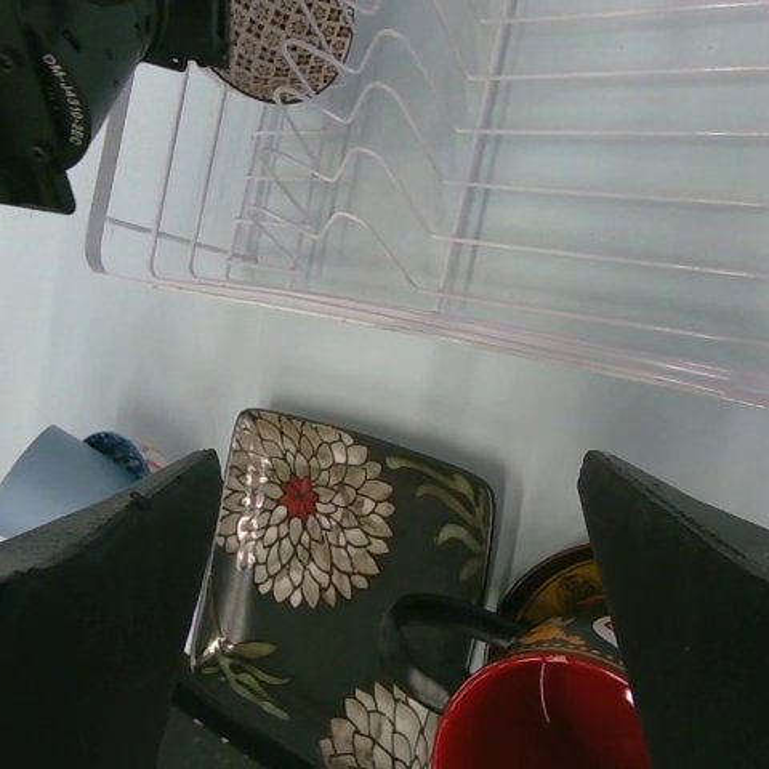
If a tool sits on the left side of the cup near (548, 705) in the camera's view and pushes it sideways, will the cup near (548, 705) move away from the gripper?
Yes
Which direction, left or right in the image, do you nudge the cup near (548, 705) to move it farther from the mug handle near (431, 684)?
Right
